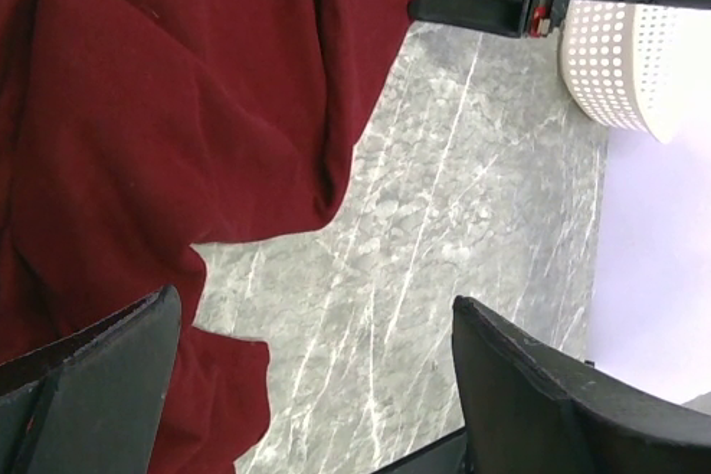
Q: Does the ray from the fingers go within 2 inches of the t-shirt seen at x=94, y=105? (yes/no)
A: No.
Q: What's the camera depth reading for the t-shirt seen at x=94, y=105 (inches)? Number only.
A: 8.4
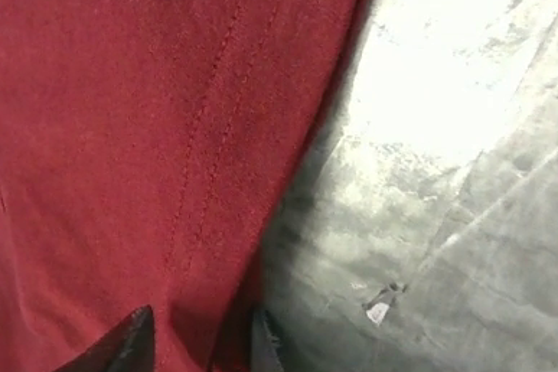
Q: Does the ray from the fingers go within 0.8 inches of the red cloth seen at x=155, y=80? (yes/no)
A: No.
Q: What's the camera depth reading for the red cloth seen at x=155, y=80 (inches)? Number only.
A: 5.5
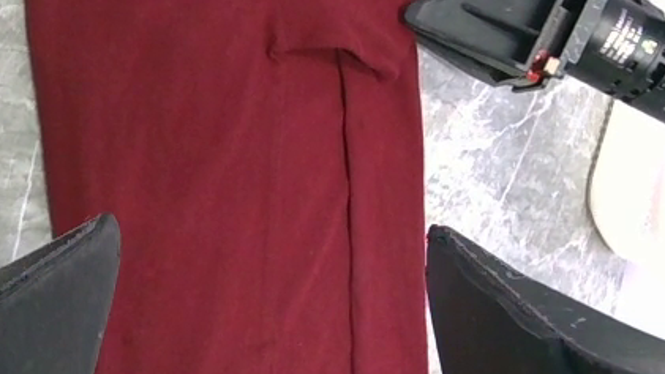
Q: What's the camera depth reading for the shirt seen at x=218, y=95 (inches)? Number only.
A: 12.0
